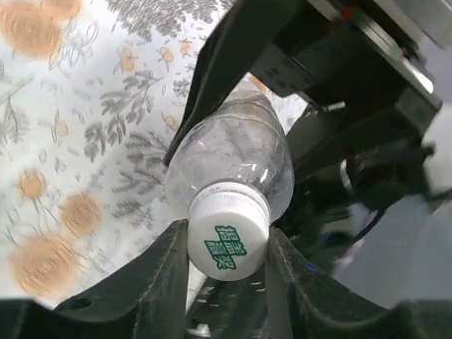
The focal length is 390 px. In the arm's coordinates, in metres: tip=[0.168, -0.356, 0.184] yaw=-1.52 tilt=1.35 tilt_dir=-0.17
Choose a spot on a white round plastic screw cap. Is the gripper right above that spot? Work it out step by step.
White round plastic screw cap: pixel (227, 235)
Spot straight below the gripper: (67, 279)
Error right in the picture ≈ -0.011 m (as if seen from straight overhead; perspective puts the point's pixel right of the landing spot)
Error up in the picture ≈ -0.004 m
Picture right, in the arm's axes = (cos(yaw), sin(yaw)) = (cos(-1.52), sin(-1.52)) = (0.051, -0.999)
Picture up, in the arm's axes = (-sin(yaw), cos(yaw)) = (0.999, 0.051)
Move = error right · picture right + error up · picture up = -0.011 · (0.051, -0.999) + (-0.004) · (0.999, 0.051) = (-0.005, 0.011) m
Target = tip + move = (0.168, -0.356) + (-0.005, 0.011) = (0.163, -0.345) m
Distance to move = √((-0.005)² + 0.011²) = 0.012 m
Lined up (within 0.02 m)? 0.012 < 0.02, so yes
